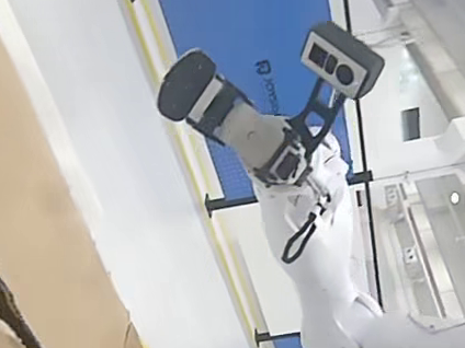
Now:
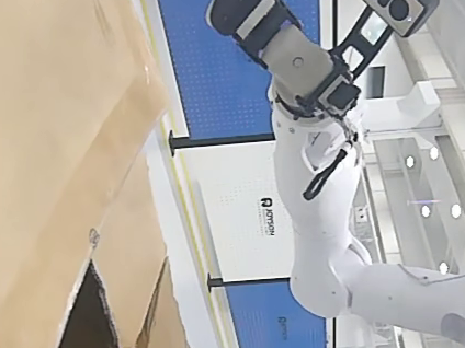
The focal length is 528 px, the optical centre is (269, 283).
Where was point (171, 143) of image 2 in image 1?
[208, 206]
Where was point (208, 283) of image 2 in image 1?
[256, 338]
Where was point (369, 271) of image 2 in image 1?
[377, 324]
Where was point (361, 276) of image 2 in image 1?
[369, 329]
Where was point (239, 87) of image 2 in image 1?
hidden
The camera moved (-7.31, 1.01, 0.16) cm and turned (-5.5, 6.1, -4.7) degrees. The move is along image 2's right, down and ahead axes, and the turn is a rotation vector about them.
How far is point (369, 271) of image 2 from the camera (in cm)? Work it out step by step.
In image 1: (377, 324)
Lens distortion: small
Without the rotation = (377, 324) rotated by (5.5, -6.1, 4.7) degrees = (318, 279)
Parallax in x = 318 - 369 = -51 px
Pixels from centre = 318 - 269 = 49 px
Depth = (focal length · move right - pixels from centre · move ahead) / parallax = (528 · (-7.31) - 49 · 0.16) / (-51) = (-3859.68 - 7.84) / (-51) = -3867.52 / (-51) = 75.8 cm
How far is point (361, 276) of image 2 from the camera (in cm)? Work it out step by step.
In image 1: (369, 329)
Lens distortion: small
Without the rotation = (369, 329) rotated by (5.5, -6.1, 4.7) degrees = (309, 284)
Parallax in x = 309 - 361 = -52 px
Pixels from centre = 309 - 269 = 40 px
Depth = (focal length · move right - pixels from centre · move ahead) / parallax = (528 · (-7.31) - 40 · 0.16) / (-52) = (-3859.68 - 6.4) / (-52) = -3866.08 / (-52) = 74.3 cm
